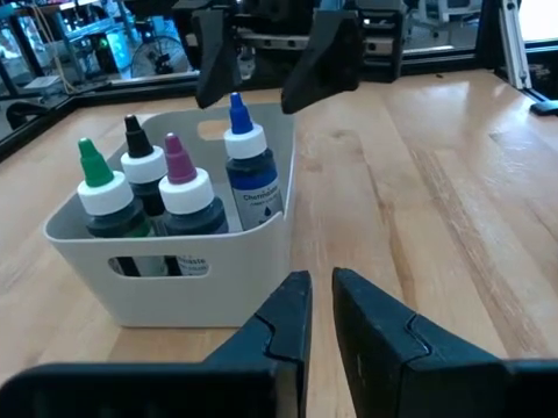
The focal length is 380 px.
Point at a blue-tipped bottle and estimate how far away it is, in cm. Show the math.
Position in the image: (250, 166)
Edge pixels: (227, 164), (273, 153)
Apparent span = sqrt((273 - 227)^2 + (164 - 153)^2) = 47 px
Real span ≈ 3.2 cm
Depth = focal length * real span / apparent span = 380 * 3.2 / 47 = 25.9 cm
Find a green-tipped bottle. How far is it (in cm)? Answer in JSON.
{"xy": [115, 220], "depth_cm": 21.5}
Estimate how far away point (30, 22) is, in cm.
375.7
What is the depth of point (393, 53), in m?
0.260
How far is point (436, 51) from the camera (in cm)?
65.5
